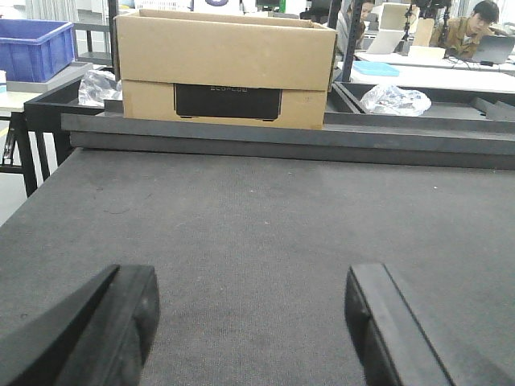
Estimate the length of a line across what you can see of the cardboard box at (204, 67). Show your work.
Actual size ≈ 45.3 cm
Edge pixels: (120, 62), (330, 76)
Apparent size = √((330 − 120)² + (76 − 62)²) = 210 px
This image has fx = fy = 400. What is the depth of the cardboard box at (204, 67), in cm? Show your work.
Depth = focal length × actual size / apparent size = 400 × 45.3 / 210 = 86.3 cm
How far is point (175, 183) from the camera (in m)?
0.80
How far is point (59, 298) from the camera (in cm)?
50.1
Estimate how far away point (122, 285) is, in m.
0.10
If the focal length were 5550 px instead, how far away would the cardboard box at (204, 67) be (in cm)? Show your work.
Depth = focal length × actual size / apparent size = 5550 × 45.3 / 210 = 1197.2 cm
